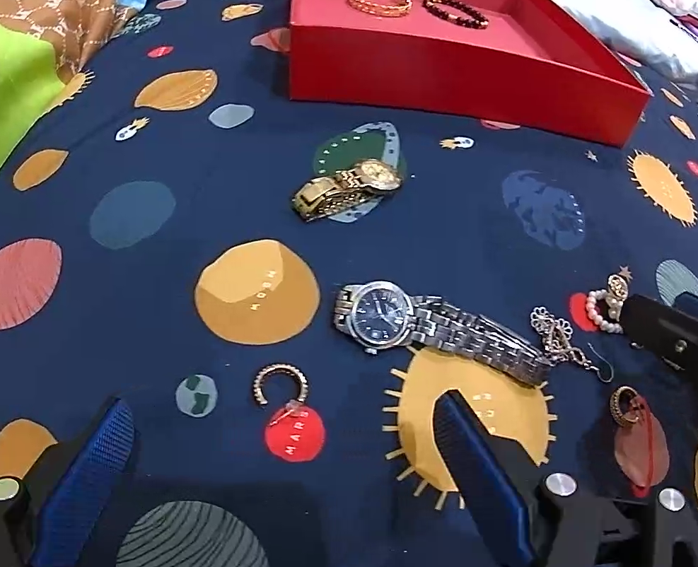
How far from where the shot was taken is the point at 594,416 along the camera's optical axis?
0.492 ft

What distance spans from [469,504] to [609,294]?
0.140 metres

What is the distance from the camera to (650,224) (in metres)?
0.222

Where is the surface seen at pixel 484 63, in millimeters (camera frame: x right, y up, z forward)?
(80, 121, 213)

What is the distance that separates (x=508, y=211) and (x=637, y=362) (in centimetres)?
9.7

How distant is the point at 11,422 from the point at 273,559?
0.102m

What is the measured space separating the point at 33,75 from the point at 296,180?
20.4 centimetres

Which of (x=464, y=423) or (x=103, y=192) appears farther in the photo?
(x=103, y=192)

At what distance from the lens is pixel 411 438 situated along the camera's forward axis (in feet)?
0.453

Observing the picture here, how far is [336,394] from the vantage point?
14.3cm

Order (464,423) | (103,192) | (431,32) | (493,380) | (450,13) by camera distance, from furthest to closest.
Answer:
(450,13)
(431,32)
(103,192)
(493,380)
(464,423)

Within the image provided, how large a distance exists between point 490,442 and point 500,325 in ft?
0.239

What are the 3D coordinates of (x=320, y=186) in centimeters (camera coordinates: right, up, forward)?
(-1.2, 4.2, 18.3)

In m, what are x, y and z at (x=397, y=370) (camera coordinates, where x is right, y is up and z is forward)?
(0.018, -0.031, 0.151)

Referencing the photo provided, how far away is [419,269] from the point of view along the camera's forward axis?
6.98 inches

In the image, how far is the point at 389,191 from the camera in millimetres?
195

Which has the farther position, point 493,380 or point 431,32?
point 431,32

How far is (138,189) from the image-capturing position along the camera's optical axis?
0.597ft

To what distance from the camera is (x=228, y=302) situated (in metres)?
0.156

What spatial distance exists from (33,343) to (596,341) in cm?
23.2

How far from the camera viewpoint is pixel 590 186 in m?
0.230

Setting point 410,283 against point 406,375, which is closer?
point 406,375

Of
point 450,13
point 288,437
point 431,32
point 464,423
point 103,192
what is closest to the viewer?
point 464,423
